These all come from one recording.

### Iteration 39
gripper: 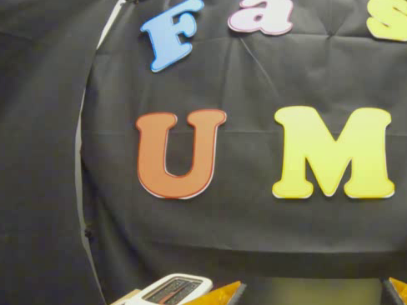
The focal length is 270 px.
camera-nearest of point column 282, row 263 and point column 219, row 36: Point column 282, row 263
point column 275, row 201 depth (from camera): 70.2 centimetres
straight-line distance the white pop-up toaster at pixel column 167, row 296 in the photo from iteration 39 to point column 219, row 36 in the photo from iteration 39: 90.4 centimetres

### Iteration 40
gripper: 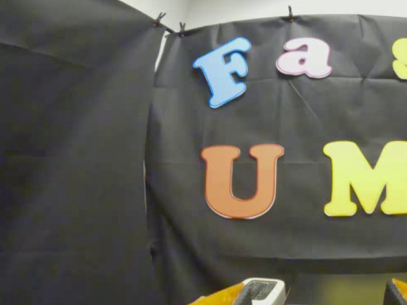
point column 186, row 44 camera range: 125.9 centimetres
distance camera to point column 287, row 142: 95.0 centimetres
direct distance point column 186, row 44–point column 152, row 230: 98.2 centimetres
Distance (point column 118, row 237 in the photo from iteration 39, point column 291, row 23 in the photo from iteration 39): 102.6 centimetres
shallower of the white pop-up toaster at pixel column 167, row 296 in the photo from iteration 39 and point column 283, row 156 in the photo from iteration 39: The white pop-up toaster at pixel column 167, row 296 in the photo from iteration 39

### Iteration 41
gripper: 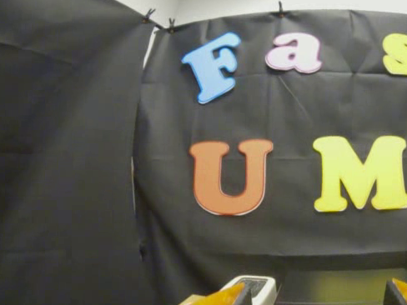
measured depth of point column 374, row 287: 42.3 centimetres
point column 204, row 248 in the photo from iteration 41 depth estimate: 94.2 centimetres
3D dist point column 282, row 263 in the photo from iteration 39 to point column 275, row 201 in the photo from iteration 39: 20.3 centimetres
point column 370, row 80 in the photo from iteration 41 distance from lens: 86.4 centimetres
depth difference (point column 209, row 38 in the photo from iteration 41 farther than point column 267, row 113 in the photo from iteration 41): 18.8 centimetres
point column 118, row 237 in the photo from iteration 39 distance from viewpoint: 87.5 centimetres
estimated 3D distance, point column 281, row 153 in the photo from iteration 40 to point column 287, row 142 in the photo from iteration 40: 4.9 centimetres
